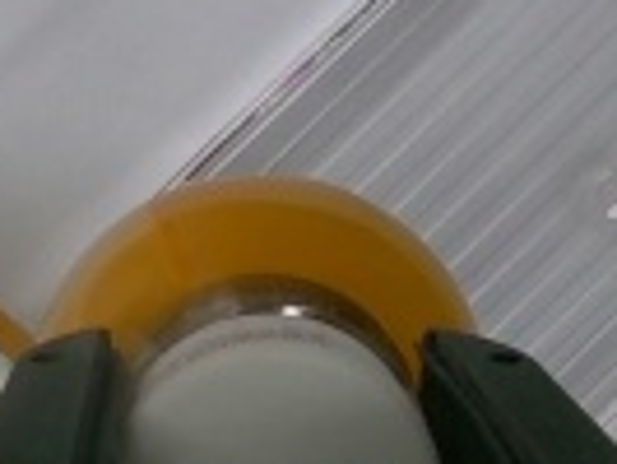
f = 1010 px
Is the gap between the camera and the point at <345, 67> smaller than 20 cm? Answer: No
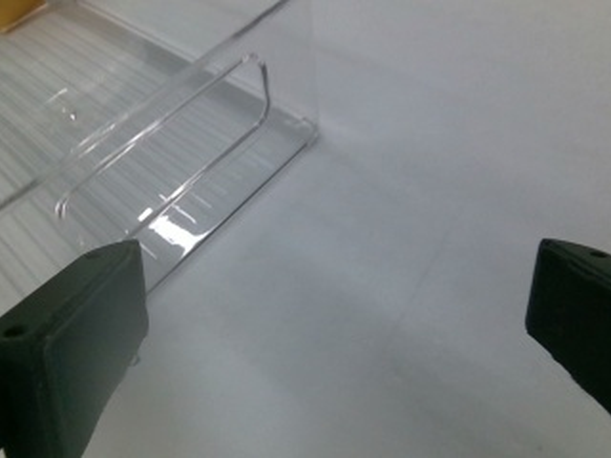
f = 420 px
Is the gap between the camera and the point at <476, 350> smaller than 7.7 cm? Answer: No
